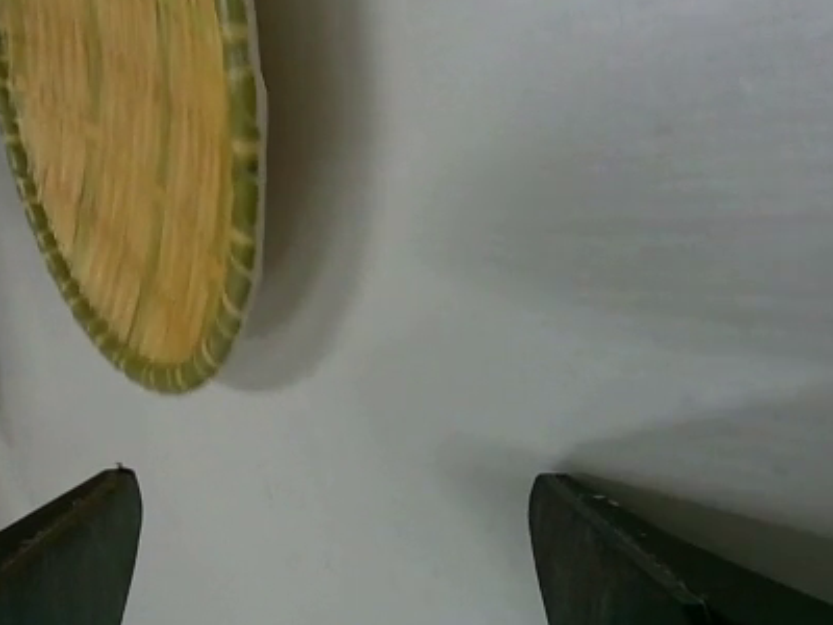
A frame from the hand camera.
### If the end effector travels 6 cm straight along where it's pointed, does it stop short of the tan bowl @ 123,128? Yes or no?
Yes

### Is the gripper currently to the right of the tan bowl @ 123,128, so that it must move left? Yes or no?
Yes

